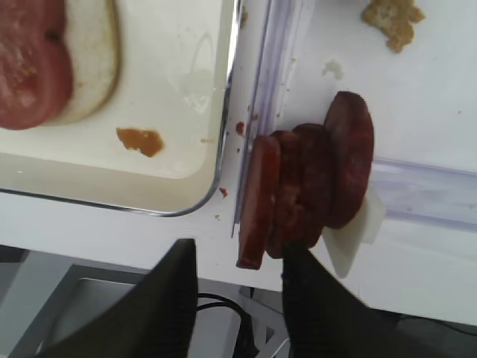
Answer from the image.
Q1. What's the move from fingertips to the tray at x=187, y=97, per gripper axis?
(A) left by 2.7 cm; up by 3.9 cm; forward by 9.0 cm
(B) right by 2.7 cm; up by 3.9 cm; forward by 9.0 cm
(C) right by 2.7 cm; down by 3.9 cm; forward by 9.0 cm
(D) left by 2.7 cm; down by 3.9 cm; forward by 9.0 cm
A1. (A)

Q2. Give me the in-plane correction for aiming the gripper at the outermost patty at x=256, y=198. Use centimetres.
A2. Right by 0.6 cm; up by 1.3 cm.

Q3. In the direction the gripper is pointing, how far off is the outermost patty at x=256, y=198 (centimetres)?
A3. 2.5 cm.

